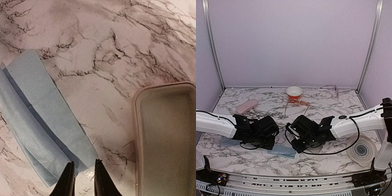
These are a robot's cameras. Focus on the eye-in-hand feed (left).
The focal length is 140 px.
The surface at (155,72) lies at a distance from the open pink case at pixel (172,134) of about 6 centimetres.
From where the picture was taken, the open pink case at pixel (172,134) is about 12 centimetres away.
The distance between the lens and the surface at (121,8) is 13 centimetres.
